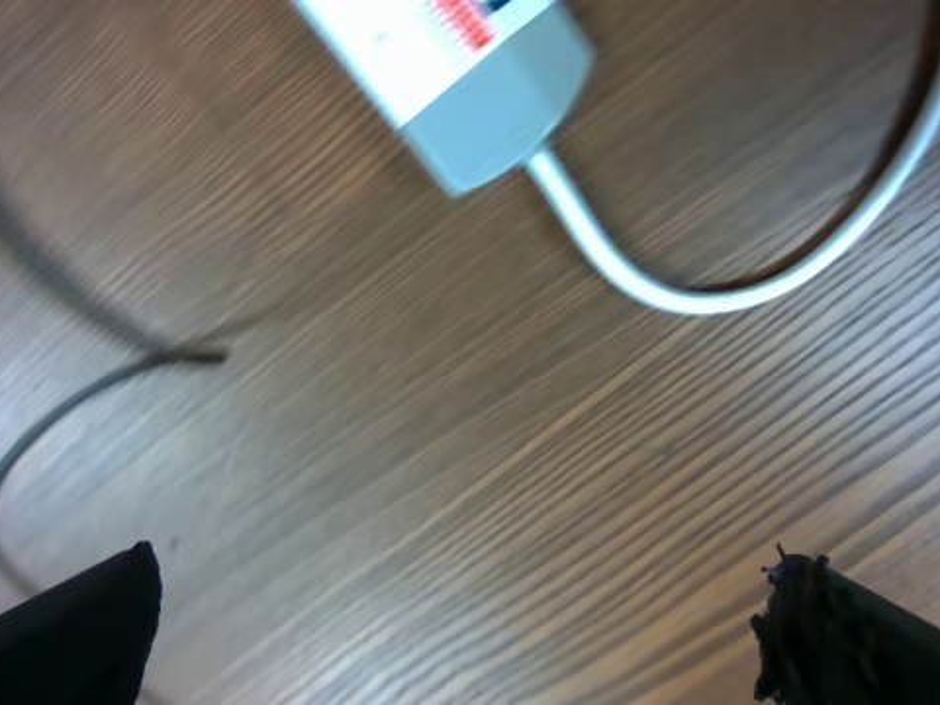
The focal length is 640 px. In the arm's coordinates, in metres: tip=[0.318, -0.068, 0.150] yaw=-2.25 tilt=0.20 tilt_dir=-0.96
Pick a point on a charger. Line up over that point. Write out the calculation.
Charger: pixel (469, 67)
Where the gripper would land: (444, 345)
Offset right in the picture ≈ 0.008 m
Offset up in the picture ≈ 0.097 m
Picture right, in the arm's axes = (cos(yaw), sin(yaw)) = (cos(-2.25), sin(-2.25)) = (-0.628, -0.778)
Picture up, in the arm's axes = (-sin(yaw), cos(yaw)) = (0.778, -0.628)
Move = offset right * picture right + offset up * picture up = 0.008 * (-0.628, -0.778) + 0.097 * (0.778, -0.628) = (0.070, -0.067) m
Target = tip + move = (0.318, -0.068) + (0.070, -0.067) = (0.388, -0.135) m
Distance to move = sqrt(0.070^2 + (-0.067)^2) = 0.097 m
Lined up to begin with (within 0.02 m)? 0.097 >= 0.02, so no
